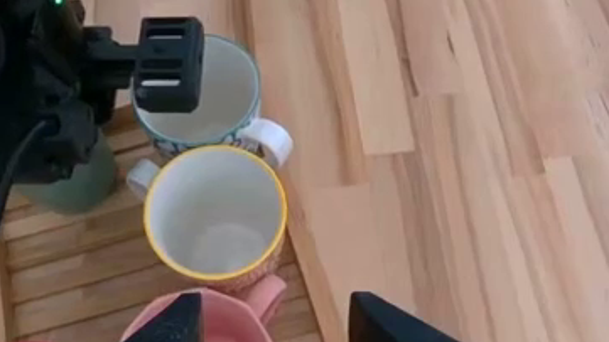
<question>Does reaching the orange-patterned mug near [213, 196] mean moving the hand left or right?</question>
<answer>left</answer>
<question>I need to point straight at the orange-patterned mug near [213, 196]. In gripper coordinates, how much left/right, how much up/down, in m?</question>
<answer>left 0.024, down 0.063</answer>
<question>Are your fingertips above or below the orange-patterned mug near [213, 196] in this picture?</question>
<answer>below</answer>
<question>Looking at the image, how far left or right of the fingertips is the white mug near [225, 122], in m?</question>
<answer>left 0.016</answer>
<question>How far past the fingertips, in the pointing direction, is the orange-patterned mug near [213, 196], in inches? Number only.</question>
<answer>10.5</answer>
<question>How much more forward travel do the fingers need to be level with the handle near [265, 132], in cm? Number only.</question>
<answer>25.4</answer>
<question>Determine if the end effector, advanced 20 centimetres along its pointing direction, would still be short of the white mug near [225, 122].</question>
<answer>yes</answer>
